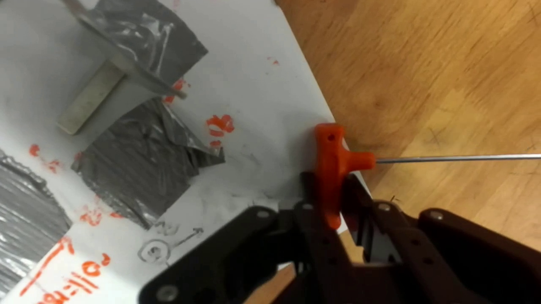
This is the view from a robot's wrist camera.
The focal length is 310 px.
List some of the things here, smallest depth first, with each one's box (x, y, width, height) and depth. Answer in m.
- gray duct tape: [62, 0, 146, 95], 0.139 m
- gray duct tape: [0, 150, 71, 149], 0.151 m
- gray duct tape: [71, 98, 153, 131], 0.154 m
- white board: [0, 0, 333, 304], 0.156 m

